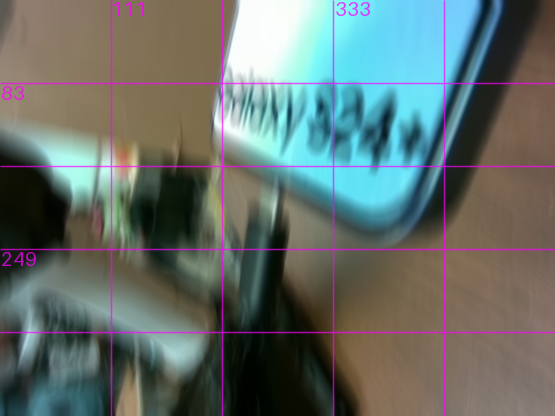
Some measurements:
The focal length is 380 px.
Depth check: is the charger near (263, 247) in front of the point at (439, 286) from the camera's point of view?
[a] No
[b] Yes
[b] Yes
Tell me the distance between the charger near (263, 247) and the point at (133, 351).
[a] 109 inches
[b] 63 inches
[b] 63 inches
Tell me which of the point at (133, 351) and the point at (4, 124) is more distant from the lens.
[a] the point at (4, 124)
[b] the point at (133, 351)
[b] the point at (133, 351)
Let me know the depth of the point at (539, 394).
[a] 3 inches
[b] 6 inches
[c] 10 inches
[c] 10 inches
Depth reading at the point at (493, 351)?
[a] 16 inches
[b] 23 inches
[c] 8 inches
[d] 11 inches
[d] 11 inches
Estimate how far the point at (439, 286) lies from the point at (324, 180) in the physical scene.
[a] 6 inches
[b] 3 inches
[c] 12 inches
[c] 12 inches
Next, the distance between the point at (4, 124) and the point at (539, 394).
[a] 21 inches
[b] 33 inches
[b] 33 inches
